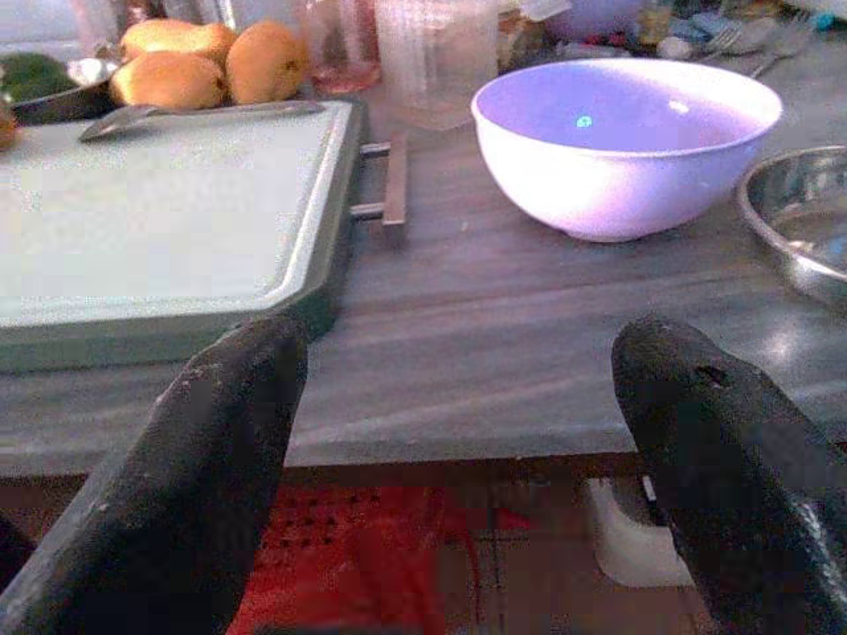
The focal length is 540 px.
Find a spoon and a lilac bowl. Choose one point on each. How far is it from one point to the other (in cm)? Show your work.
Spoon: at (119, 119), depth ≈ 39.1 cm
Lilac bowl: at (584, 122), depth ≈ 30.6 cm
Gap in the image plane ≈ 32.0 cm
Depth gap = 39.1 − 30.6 = 8.5 cm
Total distance = √(gap in the image plane² + depth gap²) = √(32.0² + 8.5²) = 33.1 cm
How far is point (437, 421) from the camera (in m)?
0.194
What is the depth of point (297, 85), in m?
0.489
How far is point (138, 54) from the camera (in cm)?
49.7
